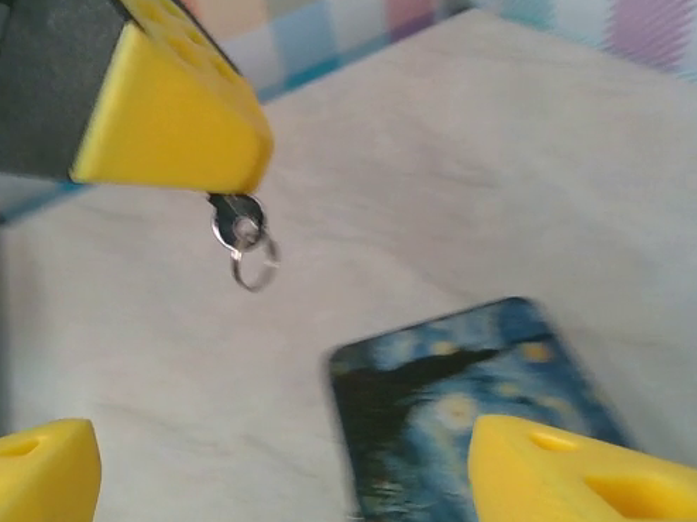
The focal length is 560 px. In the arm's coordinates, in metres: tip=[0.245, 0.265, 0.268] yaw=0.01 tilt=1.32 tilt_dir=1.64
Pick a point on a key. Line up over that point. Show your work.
Key: at (240, 233)
Spot straight below the gripper: below the image
Gap right in the image ≈ -0.010 m
Gap up in the image ≈ 0.058 m
Image right, in the arm's axes = (cos(yaw), sin(yaw)) = (cos(0.01), sin(0.01)) = (1.000, 0.010)
Image up, in the arm's axes = (-sin(yaw), cos(yaw)) = (-0.010, 1.000)
Move = gap right × image right + gap up × image up = -0.010 × (1.000, 0.010) + 0.058 × (-0.010, 1.000) = (-0.011, 0.058) m
New position = tip + move = (0.245, 0.265) + (-0.011, 0.058) = (0.234, 0.323) m
Distance to move = √((-0.011)² + 0.058²) = 0.059 m
Lined up before moving (within 0.02 m)? 0.059 ≥ 0.02, so no
